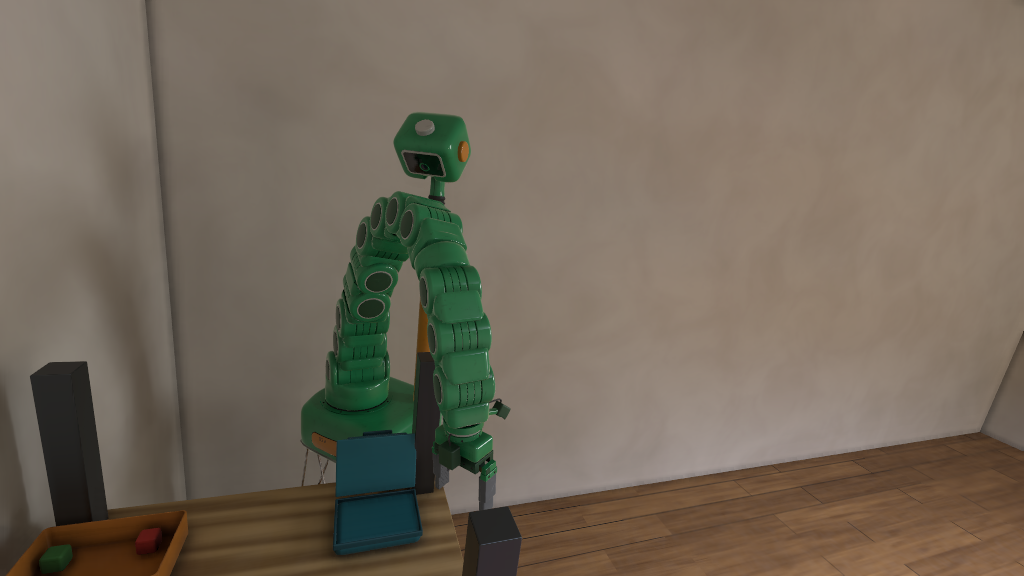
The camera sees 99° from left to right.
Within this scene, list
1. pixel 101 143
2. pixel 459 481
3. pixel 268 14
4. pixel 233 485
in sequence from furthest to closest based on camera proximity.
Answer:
pixel 459 481 > pixel 233 485 > pixel 268 14 > pixel 101 143

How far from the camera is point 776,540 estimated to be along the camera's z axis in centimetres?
208.8

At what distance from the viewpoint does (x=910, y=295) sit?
267.6 cm

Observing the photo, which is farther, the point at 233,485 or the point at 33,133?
the point at 233,485

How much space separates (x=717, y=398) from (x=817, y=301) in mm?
773

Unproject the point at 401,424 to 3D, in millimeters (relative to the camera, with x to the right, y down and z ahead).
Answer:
(-289, 357, 1153)

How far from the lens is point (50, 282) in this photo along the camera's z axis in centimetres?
84.4

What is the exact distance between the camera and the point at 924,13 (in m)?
2.098

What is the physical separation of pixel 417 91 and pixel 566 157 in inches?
23.53

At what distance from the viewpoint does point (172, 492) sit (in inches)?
57.75

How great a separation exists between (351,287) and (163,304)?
770mm

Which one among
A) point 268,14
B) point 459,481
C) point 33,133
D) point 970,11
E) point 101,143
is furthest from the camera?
point 970,11

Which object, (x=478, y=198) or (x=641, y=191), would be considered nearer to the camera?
(x=478, y=198)

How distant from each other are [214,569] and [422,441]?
399 millimetres

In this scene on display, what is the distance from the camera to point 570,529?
2004 mm

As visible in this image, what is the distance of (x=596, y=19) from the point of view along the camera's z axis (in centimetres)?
160.2

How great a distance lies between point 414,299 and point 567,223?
2.230 feet

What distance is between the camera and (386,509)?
2.910 feet

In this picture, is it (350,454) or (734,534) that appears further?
(734,534)

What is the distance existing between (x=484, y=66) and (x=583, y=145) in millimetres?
472

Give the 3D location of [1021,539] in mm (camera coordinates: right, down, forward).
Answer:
(2656, 1311, 2298)

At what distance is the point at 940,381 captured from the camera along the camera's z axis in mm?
3062

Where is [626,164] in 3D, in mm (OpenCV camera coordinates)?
(469, -506, 1804)
